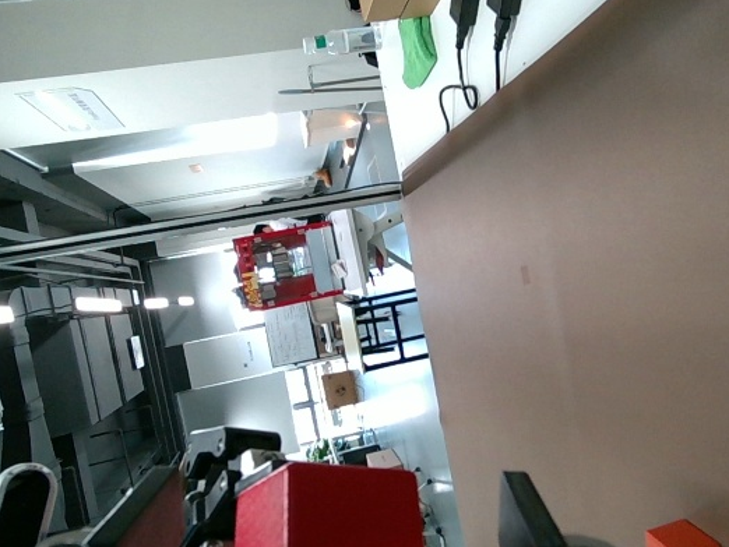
how far from the red block located at 327,535 are the gripper tips right now
Roughly is fine.
0.02 meters
